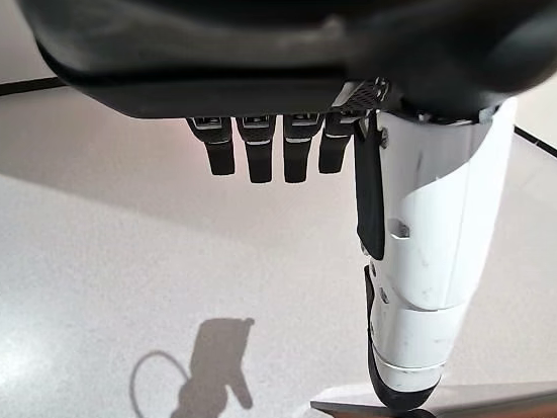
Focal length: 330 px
Q1. How distant is point (63, 111) from point (7, 378)? I need it in centimetres. Leave out the unit.
A1. 71.5

Q2. How distant is point (532, 280) from point (529, 215)? I need it in centimetres. Leave out the unit.
A2. 28.2

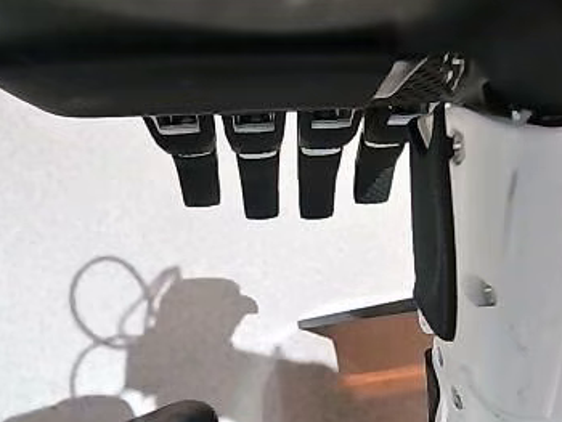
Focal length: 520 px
Q3. How distant is point (191, 262) from point (39, 172)? I need it in centimetres. Leave out the unit.
A3. 21.4

Q4. How distant is point (179, 414) from point (162, 405)? I need it in centimetres. Leave out the unit.
A4. 3.3

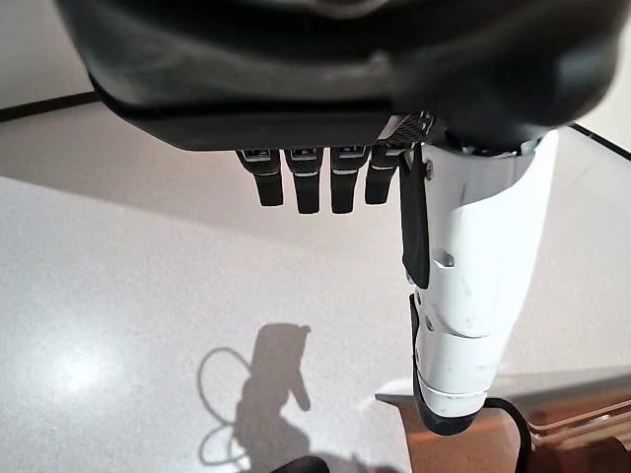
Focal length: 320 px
Q5. How distant is point (140, 368) from point (131, 282)? I need it in centimetres. Leave out the unit.
A5. 18.1

Q6. How distant is point (83, 170) from point (587, 139)? I need it in centimetres. Leave out the unit.
A6. 179.5

